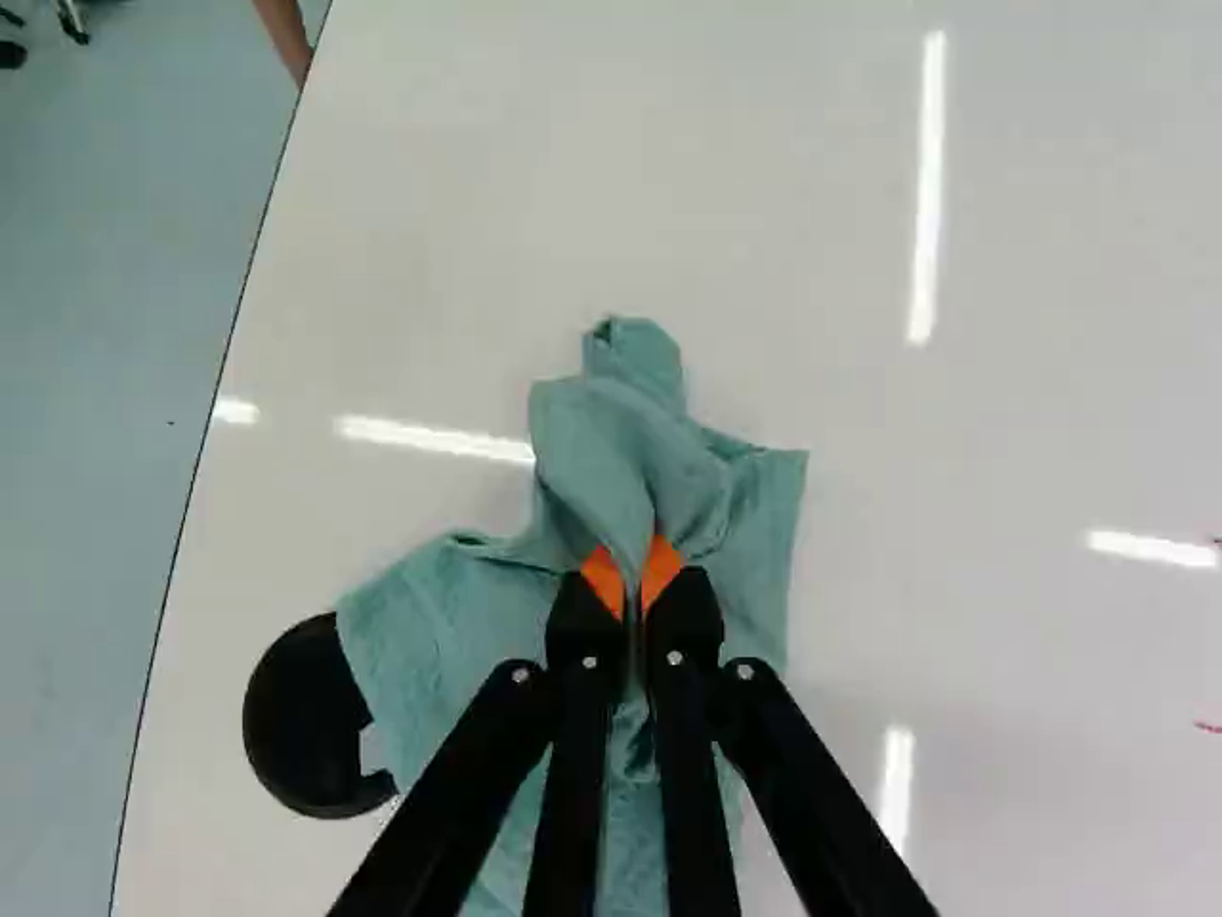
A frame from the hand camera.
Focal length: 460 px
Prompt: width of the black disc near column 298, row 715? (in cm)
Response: 5.7 cm

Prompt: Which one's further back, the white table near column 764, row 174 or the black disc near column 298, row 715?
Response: The white table

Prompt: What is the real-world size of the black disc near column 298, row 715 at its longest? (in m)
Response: 0.081 m

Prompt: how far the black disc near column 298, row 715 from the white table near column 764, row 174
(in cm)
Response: 35.1 cm

